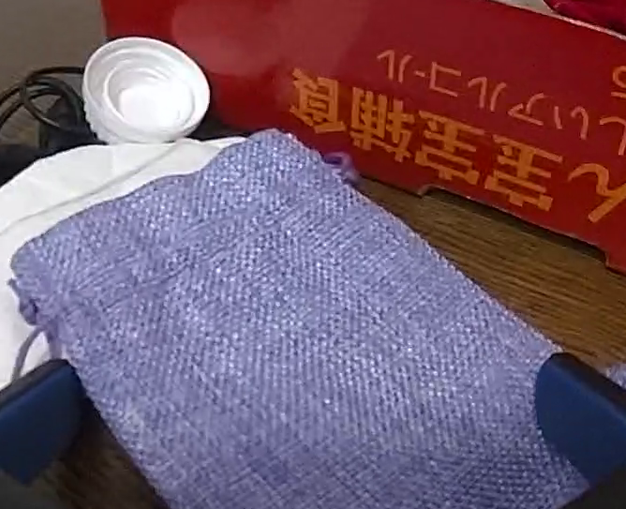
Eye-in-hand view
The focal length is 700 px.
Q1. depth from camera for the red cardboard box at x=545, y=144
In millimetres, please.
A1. 174 mm

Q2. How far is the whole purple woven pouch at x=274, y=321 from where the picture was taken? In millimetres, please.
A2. 163 mm

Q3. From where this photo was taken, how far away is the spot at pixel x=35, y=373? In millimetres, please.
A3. 122 mm

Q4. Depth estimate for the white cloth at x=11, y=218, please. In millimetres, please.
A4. 178 mm

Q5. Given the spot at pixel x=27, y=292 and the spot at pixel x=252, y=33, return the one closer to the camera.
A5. The spot at pixel x=27, y=292

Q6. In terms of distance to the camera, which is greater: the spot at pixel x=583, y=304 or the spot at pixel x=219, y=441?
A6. The spot at pixel x=583, y=304

